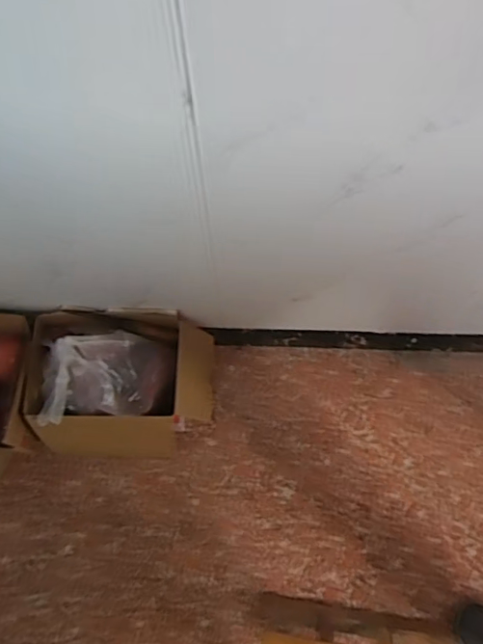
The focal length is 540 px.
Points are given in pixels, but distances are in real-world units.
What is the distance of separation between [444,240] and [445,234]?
17 millimetres

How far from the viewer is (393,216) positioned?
63.0cm

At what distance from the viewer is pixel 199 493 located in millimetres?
1001

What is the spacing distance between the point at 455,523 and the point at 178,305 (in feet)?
2.095

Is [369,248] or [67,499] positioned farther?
[67,499]

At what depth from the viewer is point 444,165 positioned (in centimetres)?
53.7

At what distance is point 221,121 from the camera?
1.571ft

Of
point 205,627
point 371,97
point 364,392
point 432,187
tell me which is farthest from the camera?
point 364,392

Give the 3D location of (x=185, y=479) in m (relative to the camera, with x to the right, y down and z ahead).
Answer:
(-0.105, 0.295, 1.008)

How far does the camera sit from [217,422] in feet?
3.425

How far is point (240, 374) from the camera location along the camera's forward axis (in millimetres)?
1081

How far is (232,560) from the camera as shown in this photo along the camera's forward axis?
3.181ft

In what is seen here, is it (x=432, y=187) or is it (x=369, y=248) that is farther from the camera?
(x=369, y=248)

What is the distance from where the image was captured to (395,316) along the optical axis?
3.127 feet

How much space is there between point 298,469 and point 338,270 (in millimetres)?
427

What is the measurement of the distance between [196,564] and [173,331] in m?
0.422

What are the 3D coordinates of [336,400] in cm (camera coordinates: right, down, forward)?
(18.7, 15.4, 106.4)

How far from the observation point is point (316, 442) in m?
1.039

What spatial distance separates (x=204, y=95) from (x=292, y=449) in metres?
0.737

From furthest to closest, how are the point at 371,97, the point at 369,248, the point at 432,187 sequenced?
the point at 369,248 → the point at 432,187 → the point at 371,97

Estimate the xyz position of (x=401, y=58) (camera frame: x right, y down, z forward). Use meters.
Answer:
(0.122, -0.202, 0.419)

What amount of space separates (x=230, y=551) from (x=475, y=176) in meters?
0.747

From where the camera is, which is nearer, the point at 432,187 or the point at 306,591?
the point at 432,187
